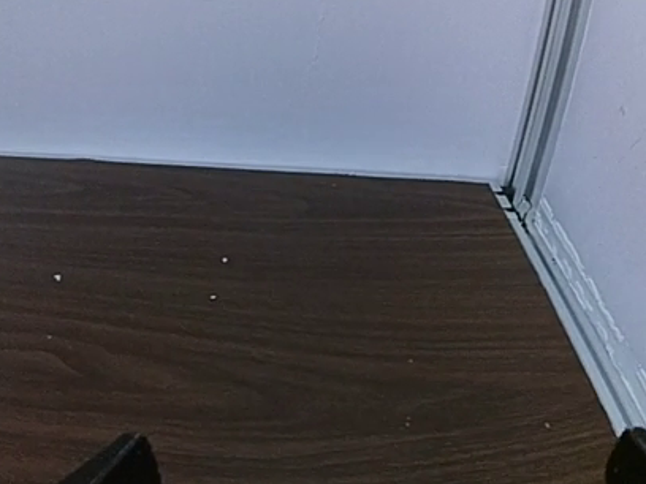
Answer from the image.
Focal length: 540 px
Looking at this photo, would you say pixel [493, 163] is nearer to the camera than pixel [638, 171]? No.
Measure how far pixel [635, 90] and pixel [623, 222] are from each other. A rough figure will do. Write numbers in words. Ninety-six millimetres.
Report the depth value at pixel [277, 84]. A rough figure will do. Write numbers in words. Four hundred forty-five millimetres.
